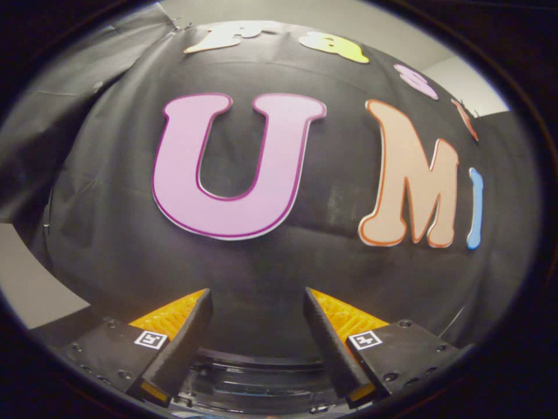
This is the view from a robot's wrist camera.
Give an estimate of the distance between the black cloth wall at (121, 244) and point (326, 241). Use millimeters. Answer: About 417 mm.
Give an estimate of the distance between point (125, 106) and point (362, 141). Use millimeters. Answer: About 571 mm.
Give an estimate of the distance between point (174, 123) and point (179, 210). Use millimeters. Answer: About 208 mm.
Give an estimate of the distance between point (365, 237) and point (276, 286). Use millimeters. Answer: About 185 mm.
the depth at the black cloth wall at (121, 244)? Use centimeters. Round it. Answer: About 30 cm.
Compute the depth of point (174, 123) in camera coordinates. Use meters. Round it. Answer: About 0.31 m.
